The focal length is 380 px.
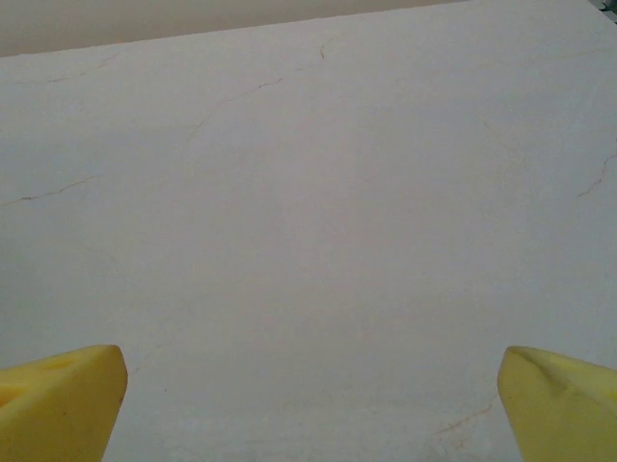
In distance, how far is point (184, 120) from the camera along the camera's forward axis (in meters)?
0.290

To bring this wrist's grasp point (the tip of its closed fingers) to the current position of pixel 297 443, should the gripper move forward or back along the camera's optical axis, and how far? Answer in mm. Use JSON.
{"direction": "forward", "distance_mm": 47}

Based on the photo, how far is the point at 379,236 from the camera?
7.83 inches

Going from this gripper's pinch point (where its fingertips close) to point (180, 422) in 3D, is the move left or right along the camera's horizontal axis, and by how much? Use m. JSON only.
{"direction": "left", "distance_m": 0.052}

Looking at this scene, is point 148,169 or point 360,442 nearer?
point 360,442

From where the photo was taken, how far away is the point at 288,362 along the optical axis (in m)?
0.161

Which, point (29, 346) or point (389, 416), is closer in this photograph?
point (389, 416)

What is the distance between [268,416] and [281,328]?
0.037 metres

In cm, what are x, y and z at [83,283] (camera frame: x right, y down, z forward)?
(-12.0, 2.8, 20.1)

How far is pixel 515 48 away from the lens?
0.301m

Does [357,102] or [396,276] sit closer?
[396,276]

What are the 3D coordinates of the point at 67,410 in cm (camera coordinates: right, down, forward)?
(-4.7, 3.6, 7.4)

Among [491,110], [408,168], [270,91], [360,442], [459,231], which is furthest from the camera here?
[270,91]

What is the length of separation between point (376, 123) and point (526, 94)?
0.353 feet

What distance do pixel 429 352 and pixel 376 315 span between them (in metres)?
0.027

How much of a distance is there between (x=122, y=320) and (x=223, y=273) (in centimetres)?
5.3

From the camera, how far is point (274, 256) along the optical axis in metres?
0.198

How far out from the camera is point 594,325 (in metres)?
0.157

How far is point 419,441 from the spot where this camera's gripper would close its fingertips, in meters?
0.073

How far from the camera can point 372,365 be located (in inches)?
6.17

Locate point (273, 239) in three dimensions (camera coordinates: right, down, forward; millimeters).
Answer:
(-18, 4, 205)

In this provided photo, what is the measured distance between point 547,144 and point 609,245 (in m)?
0.076

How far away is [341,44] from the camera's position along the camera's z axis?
338mm

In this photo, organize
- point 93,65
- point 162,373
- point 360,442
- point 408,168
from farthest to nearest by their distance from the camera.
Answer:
point 93,65 > point 408,168 > point 162,373 > point 360,442

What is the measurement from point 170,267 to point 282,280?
6.3 cm

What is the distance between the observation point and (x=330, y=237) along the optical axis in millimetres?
202

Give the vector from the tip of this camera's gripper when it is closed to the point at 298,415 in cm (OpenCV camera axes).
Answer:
(-0.5, 3.9, 5.3)
